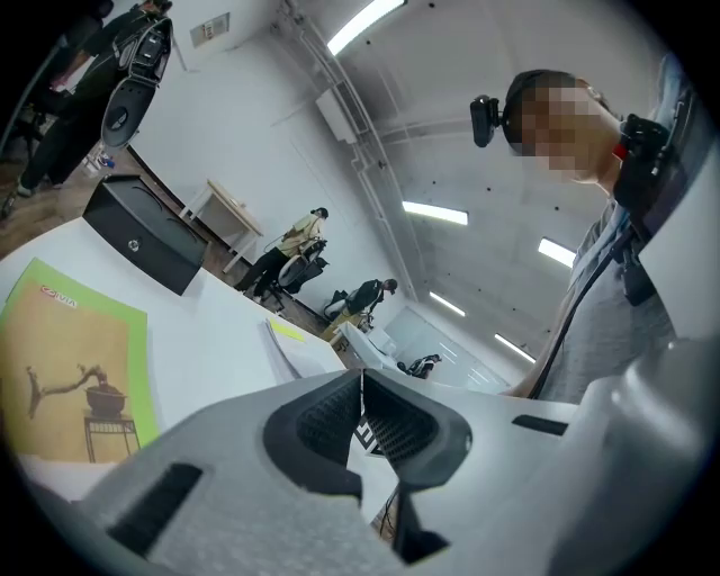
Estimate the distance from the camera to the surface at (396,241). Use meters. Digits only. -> 4.34
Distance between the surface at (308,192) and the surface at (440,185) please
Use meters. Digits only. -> 2.51
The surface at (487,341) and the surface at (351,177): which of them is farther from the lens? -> surface at (487,341)
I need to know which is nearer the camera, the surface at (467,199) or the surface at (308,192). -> surface at (467,199)
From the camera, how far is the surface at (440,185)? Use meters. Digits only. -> 2.75
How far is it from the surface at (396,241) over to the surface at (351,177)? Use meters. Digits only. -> 1.94
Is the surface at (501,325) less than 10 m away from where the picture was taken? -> yep
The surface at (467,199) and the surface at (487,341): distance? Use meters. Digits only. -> 4.08
